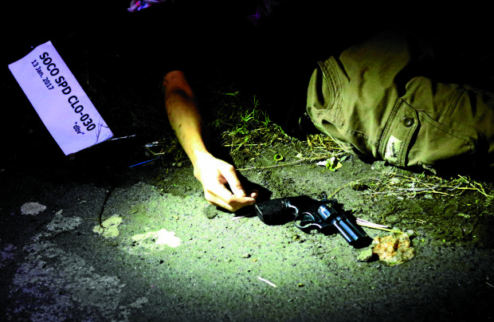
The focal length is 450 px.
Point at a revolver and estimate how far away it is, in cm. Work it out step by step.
Pixel: (311, 217)
Edges: (256, 204), (370, 238)
Apparent size = √((370 − 256)² + (238 − 204)²) = 119 px
True size ≈ 19.7 cm
Depth = focal length × true size / apparent size = 450 × 19.7 / 119 = 74.5 cm
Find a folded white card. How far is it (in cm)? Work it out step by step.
Pixel: (60, 100)
Edges: (28, 54), (92, 145)
Apparent size = √((92 − 28)² + (145 − 54)²) = 111 px
True size ≈ 24.3 cm
Depth = focal length × true size / apparent size = 450 × 24.3 / 111 = 98.5 cm
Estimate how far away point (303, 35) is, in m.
0.88
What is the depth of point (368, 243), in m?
0.71
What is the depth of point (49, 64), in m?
1.00
